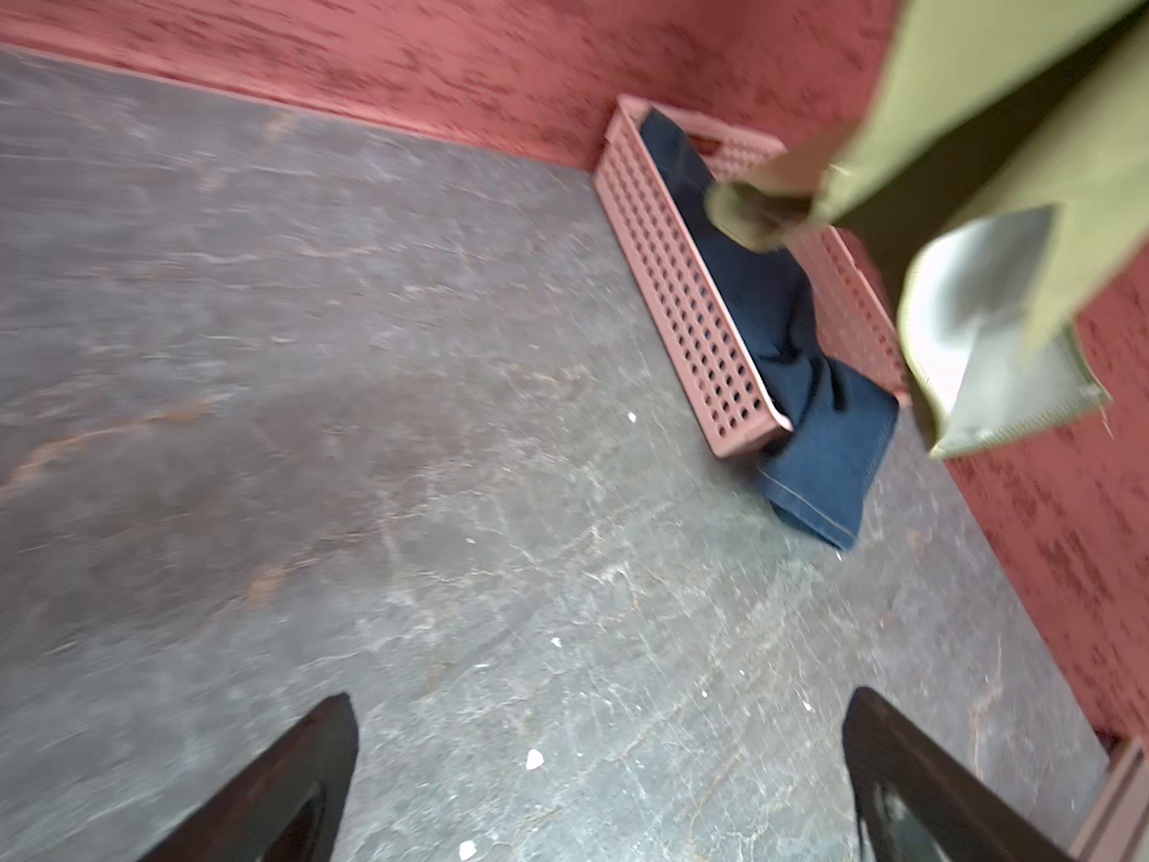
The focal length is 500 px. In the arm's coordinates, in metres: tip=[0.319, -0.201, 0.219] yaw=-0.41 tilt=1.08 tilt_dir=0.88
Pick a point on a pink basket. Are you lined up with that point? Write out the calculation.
Pink basket: pixel (734, 411)
Where the gripper would land if lowered vertically: (411, 747)
Offset right in the image ≈ 0.208 m
Offset up in the image ≈ 0.222 m
Image right, in the arm's axes = (cos(yaw), sin(yaw)) = (cos(-0.41), sin(-0.41)) = (0.917, -0.399)
Image up, in the arm's axes = (-sin(yaw), cos(yaw)) = (0.399, 0.917)
Move = offset right × image right + offset up × image up = 0.208 × (0.917, -0.399) + 0.222 × (0.399, 0.917) = (0.279, 0.121) m
Goal = tip + move = (0.319, -0.201) + (0.279, 0.121) = (0.598, -0.080) m
Length of the move = √(0.279² + 0.121²) = 0.304 m
Lined up (within 0.02 m)? 0.304 ≥ 0.02, so no
